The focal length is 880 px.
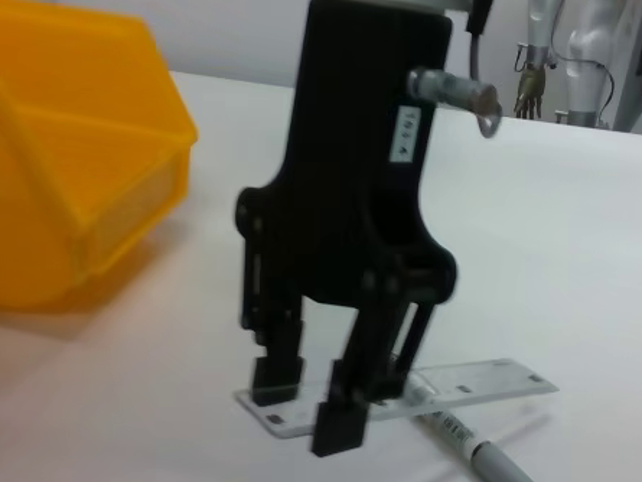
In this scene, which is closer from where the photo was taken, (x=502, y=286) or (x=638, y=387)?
(x=638, y=387)

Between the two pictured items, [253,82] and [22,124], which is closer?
[22,124]

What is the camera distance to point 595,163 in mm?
713

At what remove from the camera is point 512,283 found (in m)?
0.511

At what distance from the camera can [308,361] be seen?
418mm

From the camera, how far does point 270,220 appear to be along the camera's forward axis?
0.280 metres

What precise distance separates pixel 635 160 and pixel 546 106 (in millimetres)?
1736

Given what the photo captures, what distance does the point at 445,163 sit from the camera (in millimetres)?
680

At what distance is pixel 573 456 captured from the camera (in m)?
0.373

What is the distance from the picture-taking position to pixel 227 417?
0.374m

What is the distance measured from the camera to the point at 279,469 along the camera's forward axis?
1.143 feet

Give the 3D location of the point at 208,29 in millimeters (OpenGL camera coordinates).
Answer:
(-108, 203, -842)

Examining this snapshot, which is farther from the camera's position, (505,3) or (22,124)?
(505,3)

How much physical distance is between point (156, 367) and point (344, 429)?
0.472ft

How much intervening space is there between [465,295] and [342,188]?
0.248 metres

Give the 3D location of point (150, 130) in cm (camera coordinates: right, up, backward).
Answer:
(-9.7, 6.3, -50.5)

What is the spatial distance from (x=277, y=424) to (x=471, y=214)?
33.9 centimetres
